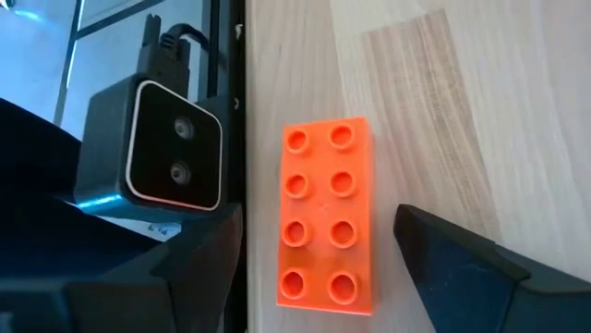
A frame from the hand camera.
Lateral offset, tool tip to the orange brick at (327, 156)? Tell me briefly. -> Something like 0.001 metres to the right.
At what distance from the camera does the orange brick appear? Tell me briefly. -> About 0.104 metres.
